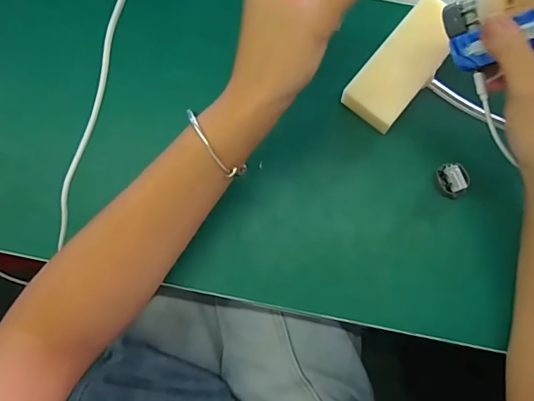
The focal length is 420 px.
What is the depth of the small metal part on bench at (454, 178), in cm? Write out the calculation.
Edge pixels: (452, 163), (452, 198)
Actual size ≈ 3.0 cm
Size in the image = 198 - 163 = 35 px
Distance from the camera = focal length * actual size / size in the image = 420 * 3.0 / 35 = 36.0 cm
